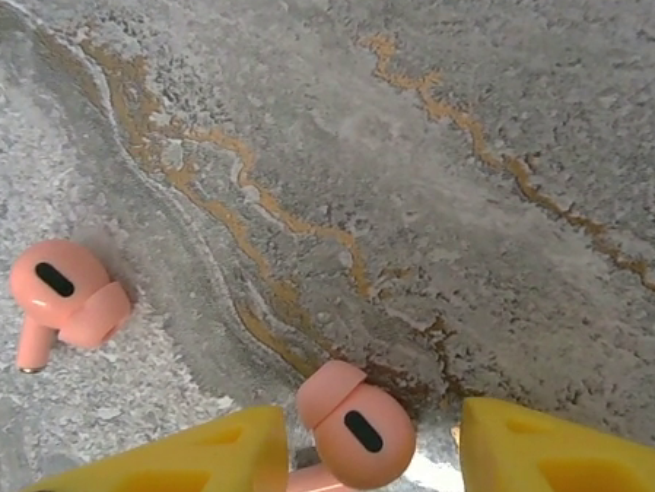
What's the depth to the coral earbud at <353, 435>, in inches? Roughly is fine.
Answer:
4 inches
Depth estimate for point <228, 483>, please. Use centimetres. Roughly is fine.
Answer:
7 centimetres
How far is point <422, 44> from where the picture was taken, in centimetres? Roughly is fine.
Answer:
8 centimetres
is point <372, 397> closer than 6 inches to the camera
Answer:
yes
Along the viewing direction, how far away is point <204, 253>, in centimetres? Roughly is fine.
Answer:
11 centimetres
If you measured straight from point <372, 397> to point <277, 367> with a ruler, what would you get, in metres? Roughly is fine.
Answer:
0.02 metres
